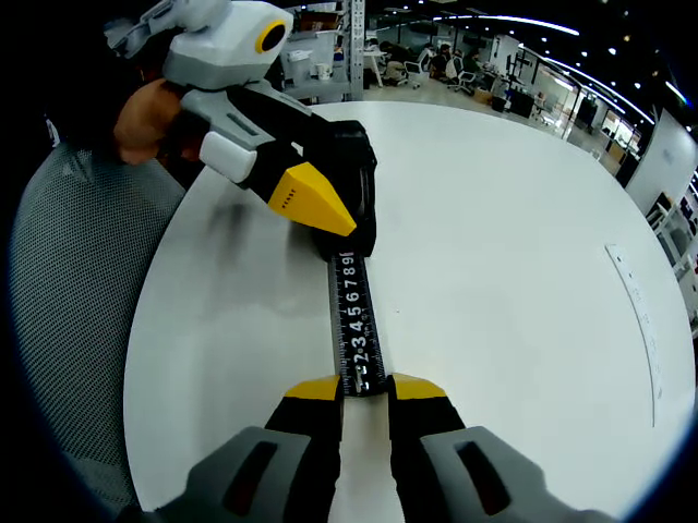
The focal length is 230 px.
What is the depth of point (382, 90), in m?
2.88
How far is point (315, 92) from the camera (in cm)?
74.2
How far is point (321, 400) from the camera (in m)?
0.08
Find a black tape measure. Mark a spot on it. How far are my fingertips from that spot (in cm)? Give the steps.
Where the fingertips would meet: pixel (364, 373), depth ≈ 12.5 cm
Black tape measure: pixel (354, 331), depth ≈ 12.8 cm
Forward = object depth − fingertip depth = 12.8 − 12.5 = 0.3 cm
Right of the fingertips ≈ -0.5 cm
Down from the fingertips ≈ -2.5 cm
Straight-line distance = √(forward² + right² + down²) = √(0.3² + (-0.5)² + (-2.5)²) = 2.6 cm
